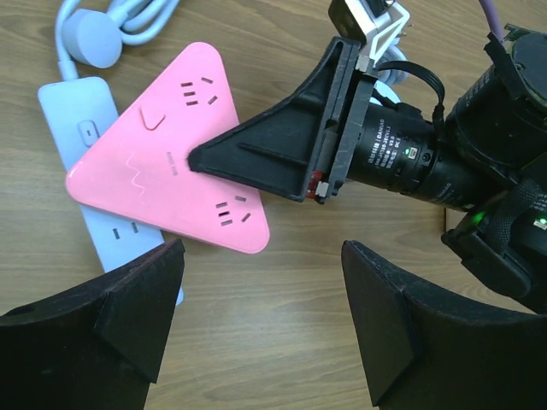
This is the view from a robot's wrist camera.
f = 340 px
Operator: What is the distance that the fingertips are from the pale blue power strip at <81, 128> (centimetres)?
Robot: It measures 15.4 cm.
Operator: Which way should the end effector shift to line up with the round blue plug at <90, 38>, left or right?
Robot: For the round blue plug at <90, 38>, it's left.
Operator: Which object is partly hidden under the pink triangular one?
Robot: The pale blue power strip.
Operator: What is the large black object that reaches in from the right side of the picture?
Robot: It is a robot arm with a black gripper on its end.
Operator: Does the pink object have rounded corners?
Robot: Yes, it does.
